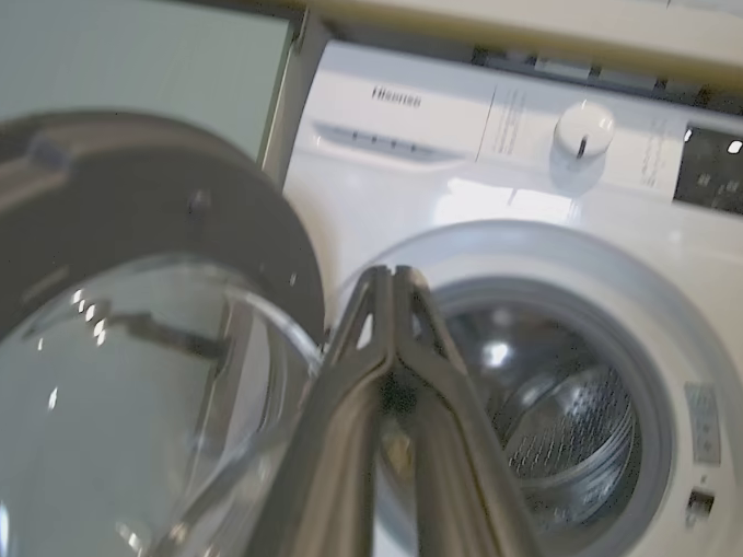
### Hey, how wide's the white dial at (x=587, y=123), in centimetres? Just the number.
5.2

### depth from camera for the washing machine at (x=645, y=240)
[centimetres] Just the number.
49.6

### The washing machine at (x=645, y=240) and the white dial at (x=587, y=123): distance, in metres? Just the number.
0.122

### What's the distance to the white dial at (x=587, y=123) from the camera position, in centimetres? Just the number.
50.4

